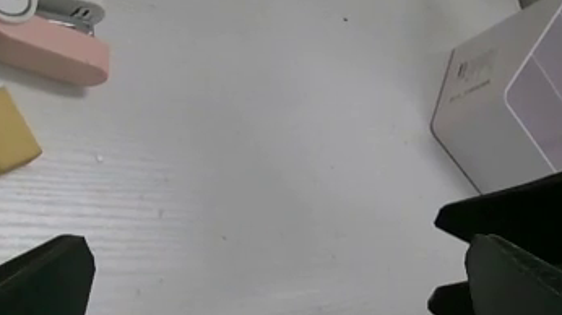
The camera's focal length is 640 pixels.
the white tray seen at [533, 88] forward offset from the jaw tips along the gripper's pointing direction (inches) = 12
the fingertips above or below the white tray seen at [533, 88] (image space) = below
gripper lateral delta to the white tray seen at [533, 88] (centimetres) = right 20
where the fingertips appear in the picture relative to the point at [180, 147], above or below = below
